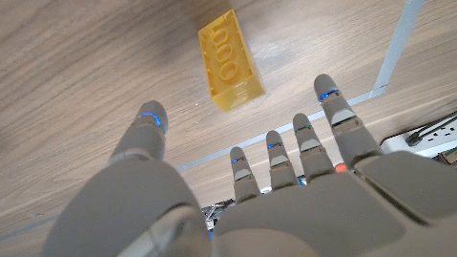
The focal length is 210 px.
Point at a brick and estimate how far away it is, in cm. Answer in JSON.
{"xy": [230, 59], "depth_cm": 14.4}
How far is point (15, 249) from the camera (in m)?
0.551
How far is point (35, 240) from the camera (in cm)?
52.0
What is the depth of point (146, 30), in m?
0.158
